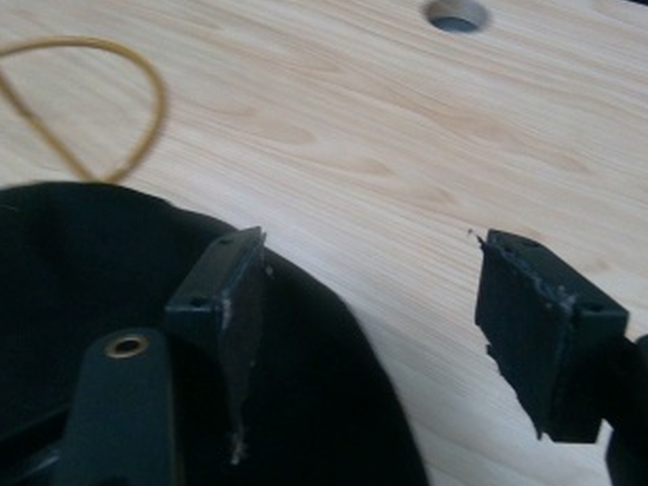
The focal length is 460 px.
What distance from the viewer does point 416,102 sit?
11.97 inches

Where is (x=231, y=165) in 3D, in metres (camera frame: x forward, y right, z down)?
(0.273, -0.055, -0.046)

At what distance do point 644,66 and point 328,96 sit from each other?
0.759 feet

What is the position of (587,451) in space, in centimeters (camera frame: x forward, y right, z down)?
(19.0, 11.0, 8.7)

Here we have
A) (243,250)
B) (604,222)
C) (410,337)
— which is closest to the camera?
(243,250)

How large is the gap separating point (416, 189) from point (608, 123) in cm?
14.3

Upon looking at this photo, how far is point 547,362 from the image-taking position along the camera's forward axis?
7.5cm

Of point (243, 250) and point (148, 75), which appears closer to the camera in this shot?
point (243, 250)

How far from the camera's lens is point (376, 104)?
11.93 inches

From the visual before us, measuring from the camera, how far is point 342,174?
270mm

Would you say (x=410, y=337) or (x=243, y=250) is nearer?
(x=243, y=250)

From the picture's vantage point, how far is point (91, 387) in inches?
2.39

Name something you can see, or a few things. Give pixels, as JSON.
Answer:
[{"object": "cap", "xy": [7, 298]}]

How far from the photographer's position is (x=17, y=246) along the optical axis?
166 mm

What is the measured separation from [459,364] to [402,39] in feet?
0.81

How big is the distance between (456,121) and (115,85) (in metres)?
0.23

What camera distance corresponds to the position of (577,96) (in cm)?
30.9

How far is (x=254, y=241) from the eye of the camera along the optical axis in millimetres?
96
